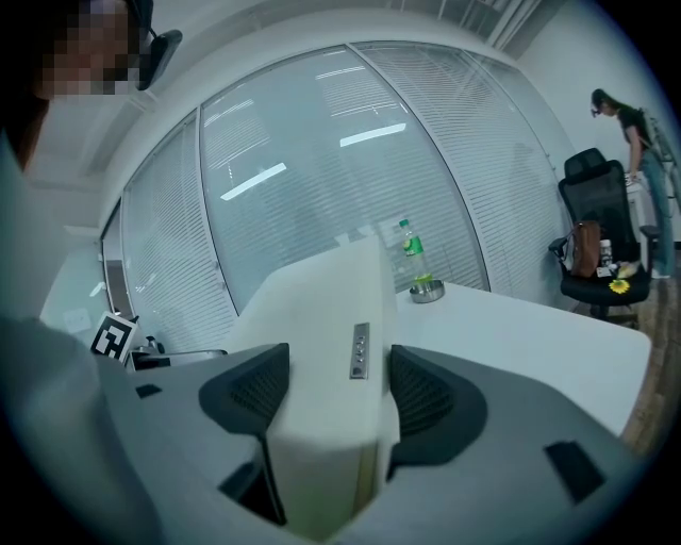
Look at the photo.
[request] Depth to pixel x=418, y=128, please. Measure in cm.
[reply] It's roughly 54.2cm from the lens.
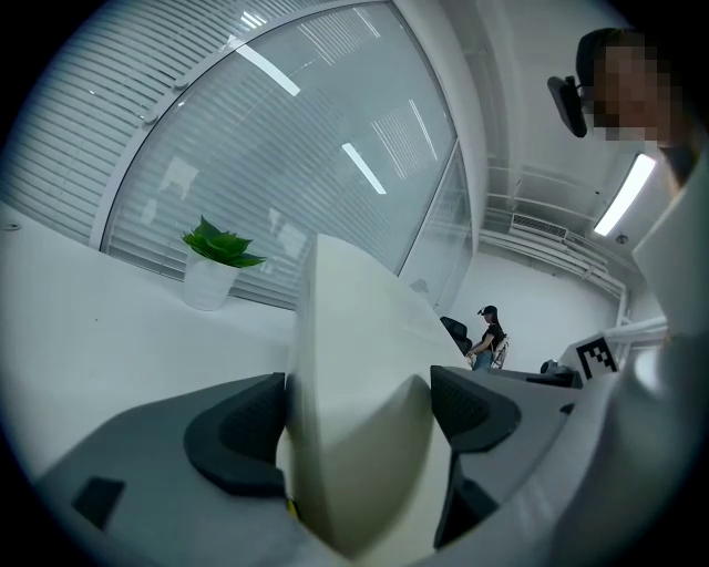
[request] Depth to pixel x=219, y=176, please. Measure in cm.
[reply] It's roughly 27.6cm from the lens.
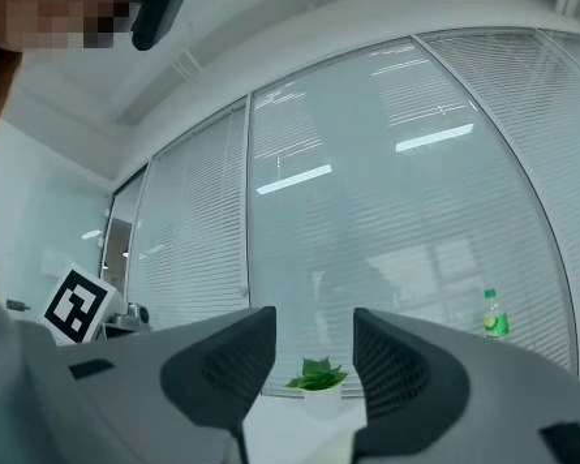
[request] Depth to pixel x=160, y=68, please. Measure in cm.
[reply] It's roughly 149.9cm from the lens.
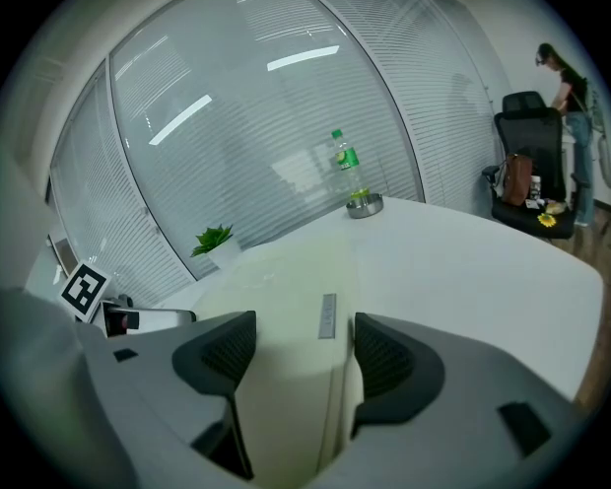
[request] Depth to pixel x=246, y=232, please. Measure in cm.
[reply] It's roughly 53.8cm from the lens.
